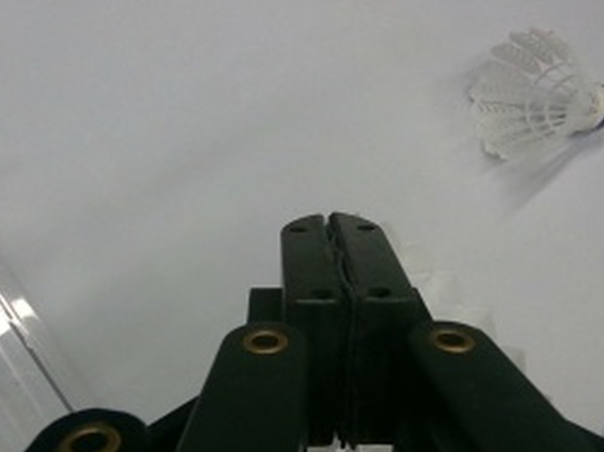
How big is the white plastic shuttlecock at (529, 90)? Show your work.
Actual span ≈ 5.9 cm
Endpoints: (471, 112), (582, 71)
Span in the image = √((582 − 471)² + (112 − 71)²) = 118 px
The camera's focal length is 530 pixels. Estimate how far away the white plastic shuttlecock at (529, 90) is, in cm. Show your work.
Distance from the camera = focal length × actual span / span in the image = 530 × 5.9 / 118 = 26.5 cm
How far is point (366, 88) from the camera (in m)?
0.29
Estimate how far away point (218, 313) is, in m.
0.23
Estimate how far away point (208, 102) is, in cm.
26.8
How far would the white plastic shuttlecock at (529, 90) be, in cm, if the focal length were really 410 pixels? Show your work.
Distance from the camera = focal length × actual span / span in the image = 410 × 5.9 / 118 = 20.5 cm
